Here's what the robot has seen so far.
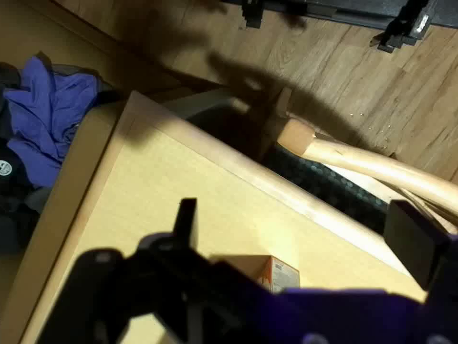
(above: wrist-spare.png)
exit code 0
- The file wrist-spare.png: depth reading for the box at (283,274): 49.7 cm
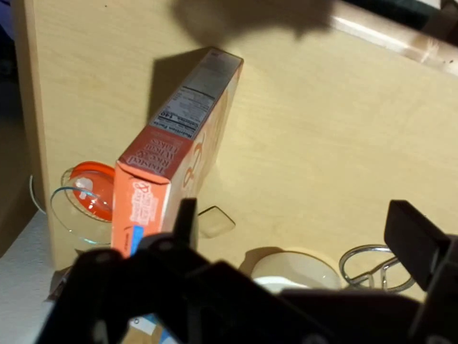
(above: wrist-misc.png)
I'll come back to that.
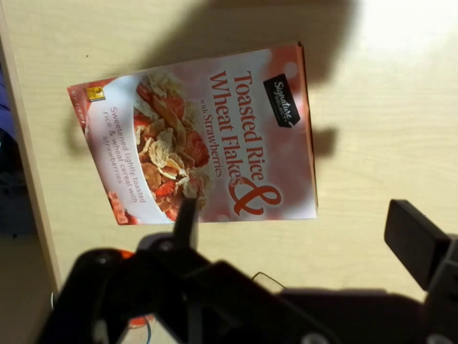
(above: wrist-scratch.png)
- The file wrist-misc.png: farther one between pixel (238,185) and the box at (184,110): pixel (238,185)
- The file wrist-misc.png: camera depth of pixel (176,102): 36.1 cm
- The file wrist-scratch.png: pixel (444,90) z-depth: 36.5 cm
